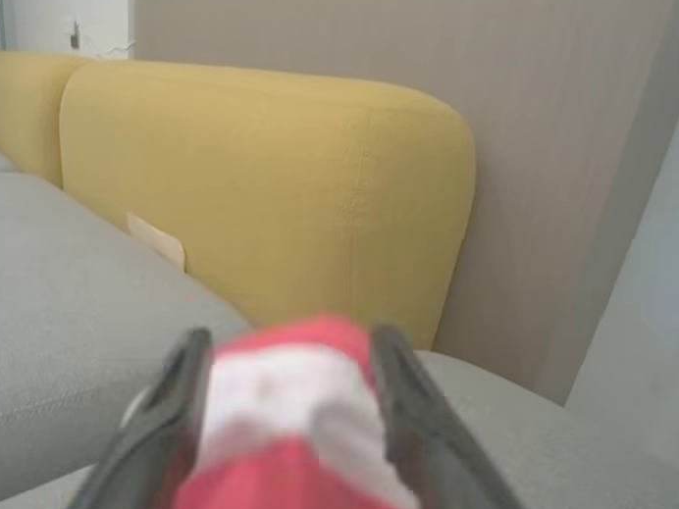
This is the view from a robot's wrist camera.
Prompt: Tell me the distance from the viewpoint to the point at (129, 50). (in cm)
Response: The camera sees the point at (129, 50) at a depth of 161.7 centimetres.

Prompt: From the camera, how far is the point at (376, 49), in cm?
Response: The camera sees the point at (376, 49) at a depth of 93.2 centimetres.

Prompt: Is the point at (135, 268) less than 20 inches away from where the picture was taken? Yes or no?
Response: No

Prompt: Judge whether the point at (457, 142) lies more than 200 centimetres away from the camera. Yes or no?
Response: No

